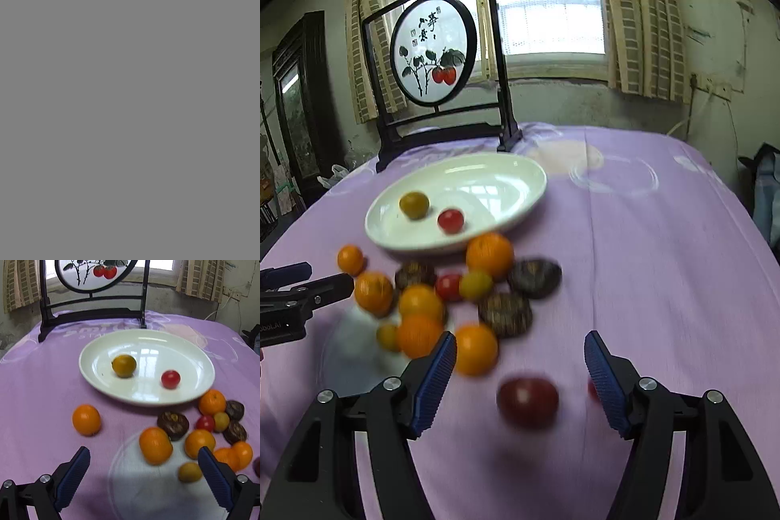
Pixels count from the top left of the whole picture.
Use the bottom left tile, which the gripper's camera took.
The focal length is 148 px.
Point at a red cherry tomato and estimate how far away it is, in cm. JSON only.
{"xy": [171, 379], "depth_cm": 22.2}
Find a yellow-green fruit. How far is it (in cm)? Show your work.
Location: (124, 365)
Opposite edges: (111, 366), (136, 366)
Span in the image = 136 - 111 = 25 px
Real span ~ 4.0 cm
Distance from the camera = focal length * real span / span in the image = 148 * 4.0 / 25 = 23.7 cm
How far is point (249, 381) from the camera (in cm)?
29.6
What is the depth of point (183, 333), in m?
0.407
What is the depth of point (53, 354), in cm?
29.8
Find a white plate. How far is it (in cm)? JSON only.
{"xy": [102, 376], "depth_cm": 24.8}
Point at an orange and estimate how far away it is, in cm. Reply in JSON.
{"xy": [155, 445], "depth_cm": 14.7}
